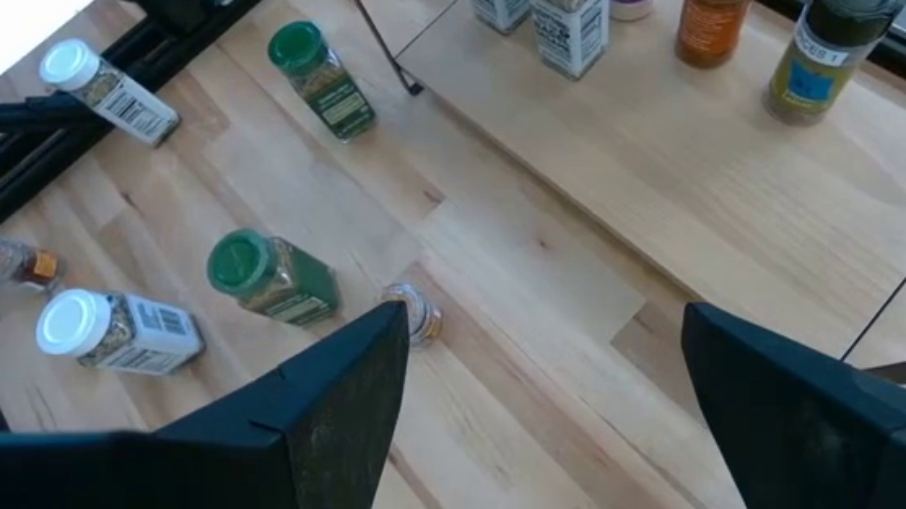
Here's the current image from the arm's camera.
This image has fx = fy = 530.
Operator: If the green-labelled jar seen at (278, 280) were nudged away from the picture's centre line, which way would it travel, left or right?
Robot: left
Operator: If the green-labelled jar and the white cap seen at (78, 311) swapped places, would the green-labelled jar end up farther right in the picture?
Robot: no
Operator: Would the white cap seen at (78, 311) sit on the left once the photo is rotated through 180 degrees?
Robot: no
